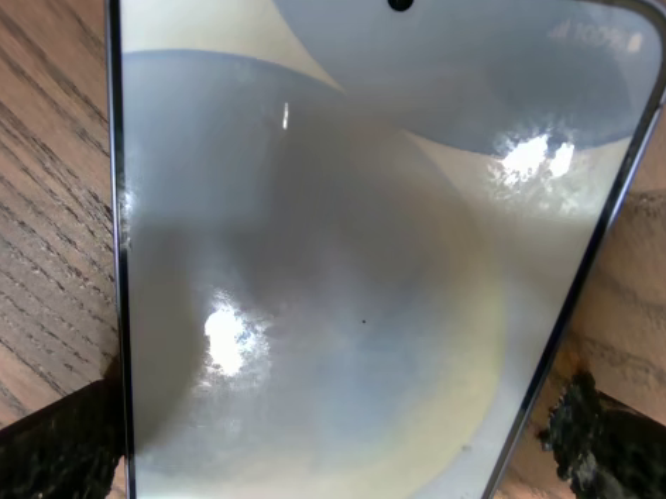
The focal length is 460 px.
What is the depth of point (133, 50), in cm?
6.3
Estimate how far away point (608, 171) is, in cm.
7.0
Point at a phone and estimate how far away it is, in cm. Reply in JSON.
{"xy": [380, 140], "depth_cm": 6.8}
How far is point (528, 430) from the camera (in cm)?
9.8
